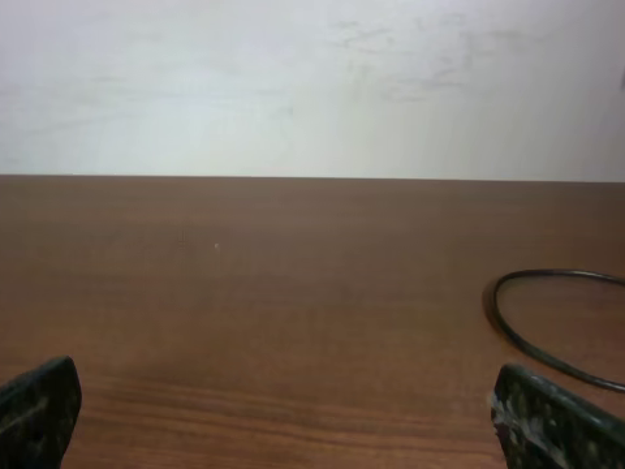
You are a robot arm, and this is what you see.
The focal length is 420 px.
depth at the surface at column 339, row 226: 51 cm
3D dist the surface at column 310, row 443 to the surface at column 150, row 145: 51 cm
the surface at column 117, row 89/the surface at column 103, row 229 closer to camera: the surface at column 103, row 229
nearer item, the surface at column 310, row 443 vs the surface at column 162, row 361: the surface at column 310, row 443
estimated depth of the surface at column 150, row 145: 62 cm
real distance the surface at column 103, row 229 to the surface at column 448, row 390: 42 cm
